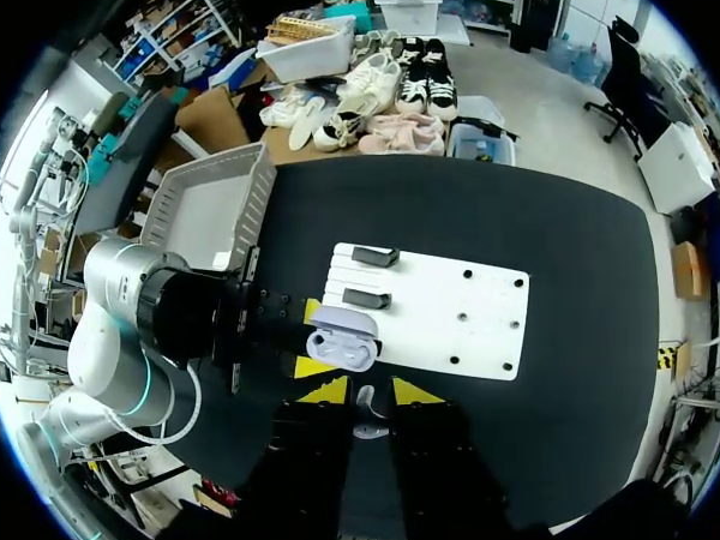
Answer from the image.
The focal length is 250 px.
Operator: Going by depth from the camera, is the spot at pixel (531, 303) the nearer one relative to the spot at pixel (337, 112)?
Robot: yes
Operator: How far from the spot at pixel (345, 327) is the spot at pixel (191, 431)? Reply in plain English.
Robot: Estimated: 51.6 cm.
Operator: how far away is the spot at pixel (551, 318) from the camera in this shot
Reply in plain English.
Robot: About 29.8 cm.
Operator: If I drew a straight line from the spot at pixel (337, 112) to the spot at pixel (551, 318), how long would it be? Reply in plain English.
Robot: roughly 74.0 cm
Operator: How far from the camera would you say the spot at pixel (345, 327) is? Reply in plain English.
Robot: Around 16.3 cm.
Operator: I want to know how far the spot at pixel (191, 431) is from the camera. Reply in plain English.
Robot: The camera is 37.3 cm from the spot at pixel (191, 431).
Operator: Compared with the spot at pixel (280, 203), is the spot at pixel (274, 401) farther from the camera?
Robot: no
